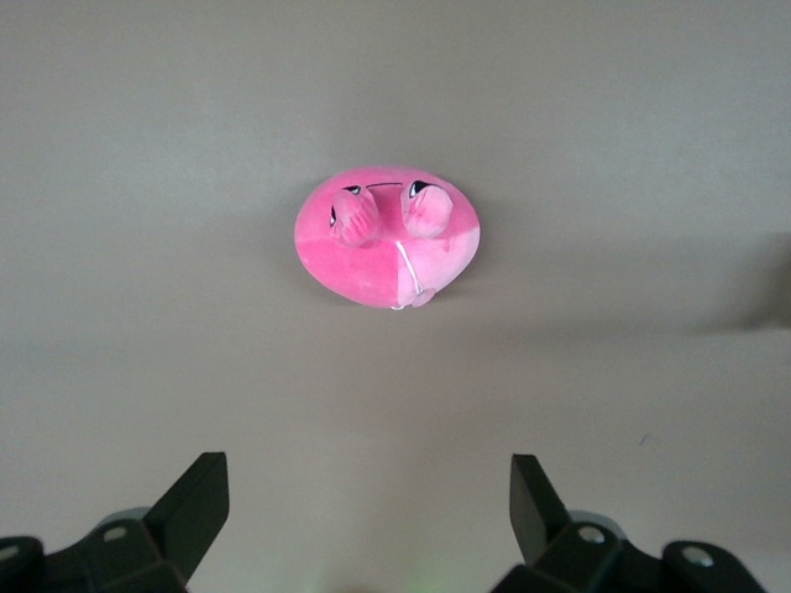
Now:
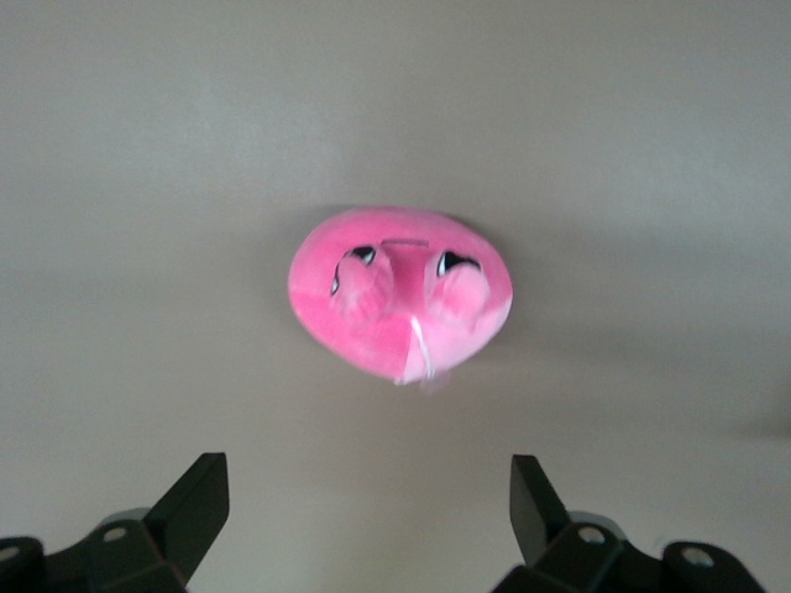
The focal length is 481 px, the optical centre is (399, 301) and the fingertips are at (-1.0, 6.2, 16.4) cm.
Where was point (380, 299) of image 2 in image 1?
[369, 220]
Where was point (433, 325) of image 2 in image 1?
[414, 246]
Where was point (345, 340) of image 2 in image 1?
[346, 273]
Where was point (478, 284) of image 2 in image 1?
[442, 197]
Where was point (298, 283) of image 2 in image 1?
[303, 235]
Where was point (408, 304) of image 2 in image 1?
[392, 230]
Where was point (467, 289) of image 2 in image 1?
[434, 201]
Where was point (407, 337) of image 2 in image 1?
[395, 258]
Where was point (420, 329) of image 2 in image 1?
[405, 251]
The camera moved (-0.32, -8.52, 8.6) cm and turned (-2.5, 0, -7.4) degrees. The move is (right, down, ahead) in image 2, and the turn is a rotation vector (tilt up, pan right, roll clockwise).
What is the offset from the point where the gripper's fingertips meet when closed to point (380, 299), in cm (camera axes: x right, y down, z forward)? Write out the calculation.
Same point in image 1: (369, 220)
Lens distortion: small
With the camera's turn undone = (369, 220) rotated by (2.5, 0, 7.4) degrees = (381, 195)
Disparity in y = 195 − 299 = -104 px
Pixels from centre = 195 − 301 = -106 px
Depth = (focal length × move down − pixels from centre × move ahead) / disparity = (481 × (-8.52) − (-106) × 8.6) / (-104) = (-4098.12 − (-911.6)) / (-104) = -3186.52 / (-104) = 30.6 cm
Right of the camera = (x − centre x) × depth / focal length = (380 − 399) × 30.6 / 481 = -1.2 cm
Down from the camera = (y − centre y) × depth / focal length = (299 − 301) × 30.6 / 481 = -0.1 cm
Offset = (right, down, depth) − fingertips = (-1.2, -0.1, 30.6) − (-1.0, 6.2, 16.4) = (-0.2, -6.3, 14.2) cm
If I closed now, would that point be between the fingertips? no
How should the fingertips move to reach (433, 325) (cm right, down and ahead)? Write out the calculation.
Same point in image 1: (414, 246)
Lens distortion: small
With the camera's turn undone = (414, 246) rotated by (2.5, 0, 7.4) degrees = (422, 227)
Disparity in y = 227 − 325 = -98 px
Pixels from centre = 227 − 301 = -74 px
Depth = (focal length × move down − pixels from centre × move ahead) / disparity = (481 × (-8.52) − (-74) × 8.6) / (-98) = (-4098.12 − (-636.4)) / (-98) = -3461.72 / (-98) = 35.3 cm
Right of the camera = (x − centre x) × depth / focal length = (433 − 399) × 35.3 / 481 = 2.5 cm
Down from the camera = (y − centre y) × depth / focal length = (325 − 301) × 35.3 / 481 = 1.8 cm
Offset = (right, down, depth) − fingertips = (2.5, 1.8, 35.3) − (-1.0, 6.2, 16.4) = (3.5, -4.4, 18.9) cm
If I closed now, would that point be between the fingertips? no
